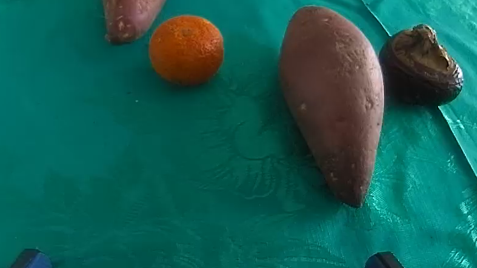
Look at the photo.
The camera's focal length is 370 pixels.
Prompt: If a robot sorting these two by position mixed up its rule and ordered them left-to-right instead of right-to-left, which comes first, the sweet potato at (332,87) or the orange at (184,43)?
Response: the orange

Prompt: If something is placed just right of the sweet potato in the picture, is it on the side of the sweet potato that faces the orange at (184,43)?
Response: no

